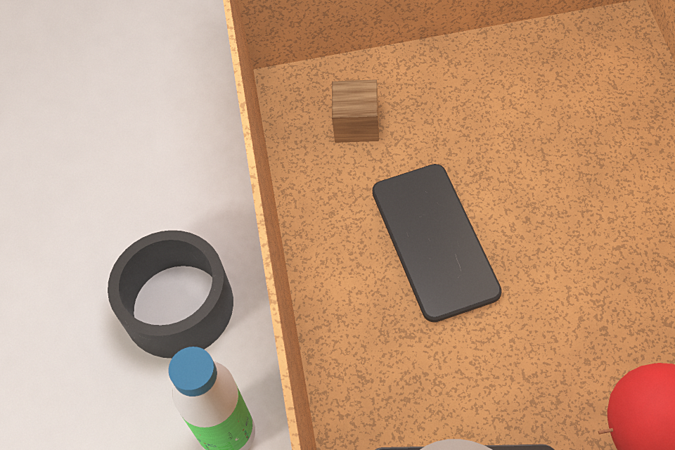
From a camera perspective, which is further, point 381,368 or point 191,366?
point 381,368

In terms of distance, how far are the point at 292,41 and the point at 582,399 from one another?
417 mm

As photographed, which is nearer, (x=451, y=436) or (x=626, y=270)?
(x=451, y=436)

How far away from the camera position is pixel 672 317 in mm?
759

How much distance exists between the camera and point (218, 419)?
649mm

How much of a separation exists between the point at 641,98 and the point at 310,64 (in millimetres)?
312

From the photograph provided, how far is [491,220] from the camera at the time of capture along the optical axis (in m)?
0.814

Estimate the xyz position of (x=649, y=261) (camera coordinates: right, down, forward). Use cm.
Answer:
(26.0, 3.0, 78.5)

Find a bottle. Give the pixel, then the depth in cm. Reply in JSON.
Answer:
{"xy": [210, 401], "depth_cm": 63.3}

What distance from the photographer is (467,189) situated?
83.1 cm

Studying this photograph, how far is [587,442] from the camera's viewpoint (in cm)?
71.4

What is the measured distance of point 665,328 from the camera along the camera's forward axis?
755 mm

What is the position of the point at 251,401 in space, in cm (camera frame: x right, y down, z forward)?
(-6.9, 14.1, 75.1)

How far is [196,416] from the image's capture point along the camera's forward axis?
641 mm

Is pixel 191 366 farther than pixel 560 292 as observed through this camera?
No

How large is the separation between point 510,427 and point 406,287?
0.471 feet

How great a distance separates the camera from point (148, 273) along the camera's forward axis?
80.4cm

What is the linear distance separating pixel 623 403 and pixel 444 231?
0.703 ft
